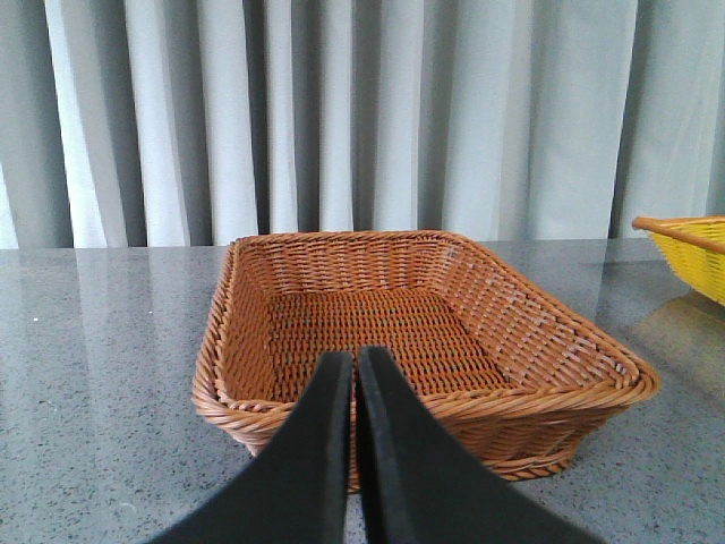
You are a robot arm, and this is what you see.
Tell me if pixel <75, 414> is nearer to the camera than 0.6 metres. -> Yes
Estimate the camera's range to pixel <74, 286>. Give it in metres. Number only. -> 0.594
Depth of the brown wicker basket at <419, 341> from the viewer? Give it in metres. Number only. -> 0.455
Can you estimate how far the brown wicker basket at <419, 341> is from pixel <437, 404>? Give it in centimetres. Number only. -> 20.0
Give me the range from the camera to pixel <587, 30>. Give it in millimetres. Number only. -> 735
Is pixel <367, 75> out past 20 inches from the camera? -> Yes
